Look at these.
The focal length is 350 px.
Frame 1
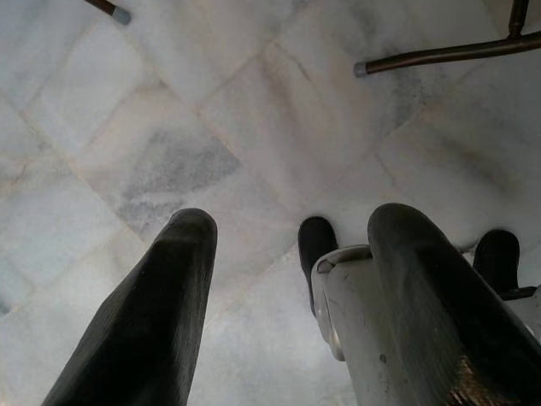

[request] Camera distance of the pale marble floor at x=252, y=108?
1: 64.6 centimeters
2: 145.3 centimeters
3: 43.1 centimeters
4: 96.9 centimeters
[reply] 1
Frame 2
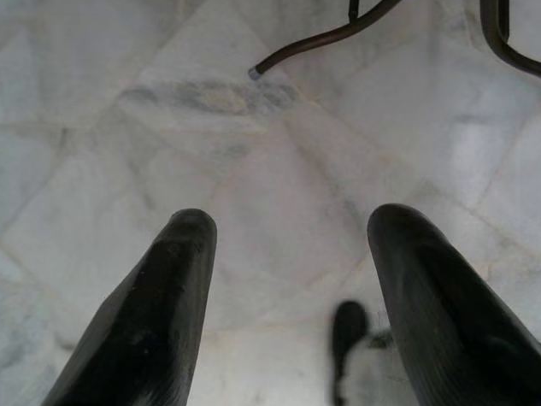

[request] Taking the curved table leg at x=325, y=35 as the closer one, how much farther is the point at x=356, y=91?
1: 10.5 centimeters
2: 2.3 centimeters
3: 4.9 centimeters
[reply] 1
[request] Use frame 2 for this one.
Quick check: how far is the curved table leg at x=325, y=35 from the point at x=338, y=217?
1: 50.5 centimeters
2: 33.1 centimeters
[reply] 2
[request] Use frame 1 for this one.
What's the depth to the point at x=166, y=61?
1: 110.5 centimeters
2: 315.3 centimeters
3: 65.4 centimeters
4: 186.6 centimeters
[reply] 3
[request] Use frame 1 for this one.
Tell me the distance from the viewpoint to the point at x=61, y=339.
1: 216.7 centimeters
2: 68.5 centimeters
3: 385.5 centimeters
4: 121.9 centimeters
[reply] 2
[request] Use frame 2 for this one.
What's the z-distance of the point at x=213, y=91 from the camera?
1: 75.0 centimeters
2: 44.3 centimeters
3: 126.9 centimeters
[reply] 1
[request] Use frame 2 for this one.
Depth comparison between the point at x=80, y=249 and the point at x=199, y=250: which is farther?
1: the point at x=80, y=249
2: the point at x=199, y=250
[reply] 1
